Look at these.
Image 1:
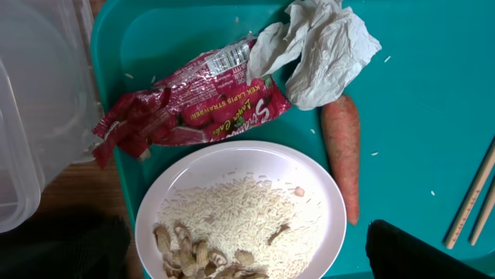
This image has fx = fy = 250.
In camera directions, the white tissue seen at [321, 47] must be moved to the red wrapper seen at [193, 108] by 8.1 centimeters left, 3.1 centimeters down and 3.8 centimeters forward.
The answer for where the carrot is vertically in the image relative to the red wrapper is down.
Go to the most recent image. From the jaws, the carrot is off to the right as seen in the photo.
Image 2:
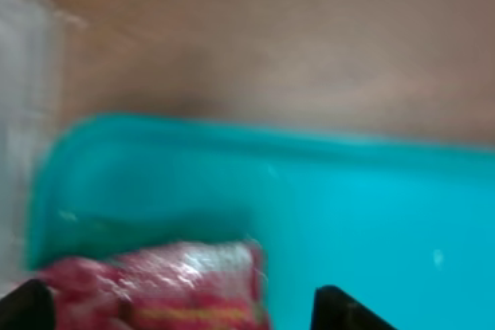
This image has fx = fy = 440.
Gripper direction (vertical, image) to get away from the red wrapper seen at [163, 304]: up.
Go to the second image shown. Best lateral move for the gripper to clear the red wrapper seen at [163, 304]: right.
